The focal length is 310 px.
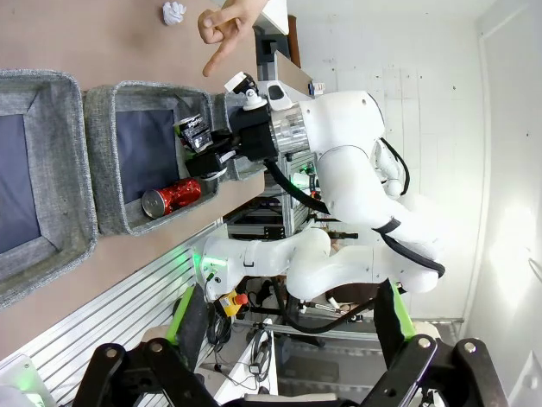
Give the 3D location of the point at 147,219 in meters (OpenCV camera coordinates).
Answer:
(-0.215, 0.028, 0.516)

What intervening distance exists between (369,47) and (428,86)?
0.763m

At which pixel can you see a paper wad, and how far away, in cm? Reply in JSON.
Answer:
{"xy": [172, 13], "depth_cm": 54.3}

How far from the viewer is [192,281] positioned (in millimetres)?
939

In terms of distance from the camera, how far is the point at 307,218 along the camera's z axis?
2483mm

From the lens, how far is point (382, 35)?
9.536ft

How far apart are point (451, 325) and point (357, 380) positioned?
1440 mm

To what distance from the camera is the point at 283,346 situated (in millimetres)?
3648

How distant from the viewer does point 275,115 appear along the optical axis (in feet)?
1.575

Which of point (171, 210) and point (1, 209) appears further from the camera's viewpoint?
point (171, 210)

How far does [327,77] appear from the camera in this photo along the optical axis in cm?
324.2

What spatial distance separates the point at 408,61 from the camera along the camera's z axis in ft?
9.507

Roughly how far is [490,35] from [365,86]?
1527 mm

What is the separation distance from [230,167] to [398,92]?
2948 mm

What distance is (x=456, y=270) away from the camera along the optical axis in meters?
3.242

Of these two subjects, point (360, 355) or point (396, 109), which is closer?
point (396, 109)

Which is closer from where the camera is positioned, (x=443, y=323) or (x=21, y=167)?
(x=21, y=167)

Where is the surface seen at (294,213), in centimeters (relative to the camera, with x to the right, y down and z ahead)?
(16.1, 6.4, 212.0)
